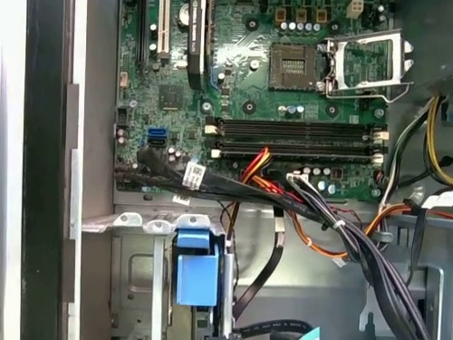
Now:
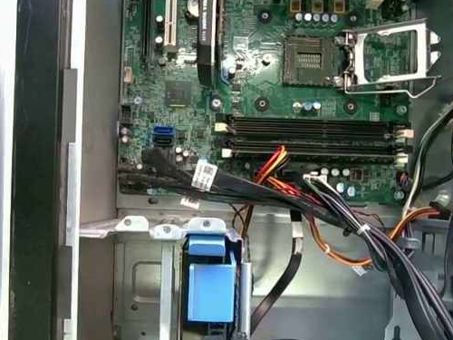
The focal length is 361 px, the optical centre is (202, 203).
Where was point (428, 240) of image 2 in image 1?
[403, 234]
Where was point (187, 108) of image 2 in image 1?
[179, 111]
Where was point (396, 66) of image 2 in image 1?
[374, 72]
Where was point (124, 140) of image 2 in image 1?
[120, 140]
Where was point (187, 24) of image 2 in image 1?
[180, 32]
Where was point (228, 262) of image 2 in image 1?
[212, 253]
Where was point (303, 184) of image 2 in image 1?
[285, 183]
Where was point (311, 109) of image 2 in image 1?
[295, 112]
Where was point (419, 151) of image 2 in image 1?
[394, 152]
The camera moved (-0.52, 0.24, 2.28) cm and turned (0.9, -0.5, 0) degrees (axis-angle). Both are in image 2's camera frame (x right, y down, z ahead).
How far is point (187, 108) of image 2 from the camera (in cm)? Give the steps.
In image 1: (179, 111)
Lens distortion: small
With the camera's turn undone = (179, 111) rotated by (-0.9, 0.5, 0) degrees = (182, 117)
Parallax in y = 117 - 108 = 9 px, too small to triangulate
Estimated depth ≈ 30.4 cm
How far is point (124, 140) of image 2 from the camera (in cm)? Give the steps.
In image 1: (120, 140)
Lens distortion: small
With the camera's turn undone = (120, 140) rotated by (-0.9, 0.5, 0) degrees = (124, 146)
Parallax in y = 146 - 140 = 6 px, too small to triangulate
Estimated depth ≈ 29.5 cm
